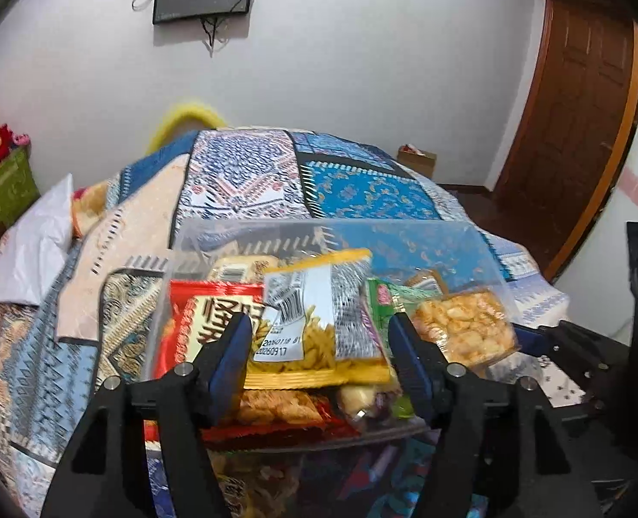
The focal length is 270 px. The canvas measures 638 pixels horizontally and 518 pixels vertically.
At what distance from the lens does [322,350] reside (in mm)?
119

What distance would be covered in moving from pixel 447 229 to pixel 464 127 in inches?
65.43

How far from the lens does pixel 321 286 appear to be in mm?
142

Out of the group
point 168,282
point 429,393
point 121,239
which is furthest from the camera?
point 121,239

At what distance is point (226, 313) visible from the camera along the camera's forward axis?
128 mm

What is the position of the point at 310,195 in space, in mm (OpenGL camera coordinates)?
(-11, 84, -344)

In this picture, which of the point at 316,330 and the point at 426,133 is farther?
the point at 426,133

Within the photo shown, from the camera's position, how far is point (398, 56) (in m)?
0.984

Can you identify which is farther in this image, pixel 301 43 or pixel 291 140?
pixel 301 43

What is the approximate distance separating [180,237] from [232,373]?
0.129 meters

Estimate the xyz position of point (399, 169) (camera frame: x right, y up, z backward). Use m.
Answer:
(0.156, 0.174, -0.479)

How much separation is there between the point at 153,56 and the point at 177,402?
4.124 feet

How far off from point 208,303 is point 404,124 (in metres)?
1.490

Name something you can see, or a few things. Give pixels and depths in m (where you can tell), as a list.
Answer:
- blue patchwork quilt (364, 187): 0.386 m
- white bag (37, 247)
- red packet (200, 316): 0.121 m
- clear plastic bin (407, 234)
- wooden door (579, 101)

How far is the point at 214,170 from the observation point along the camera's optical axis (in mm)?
329

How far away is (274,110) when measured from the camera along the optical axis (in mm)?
1061

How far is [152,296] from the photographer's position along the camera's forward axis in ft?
0.747

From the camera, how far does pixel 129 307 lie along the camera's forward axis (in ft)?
0.695
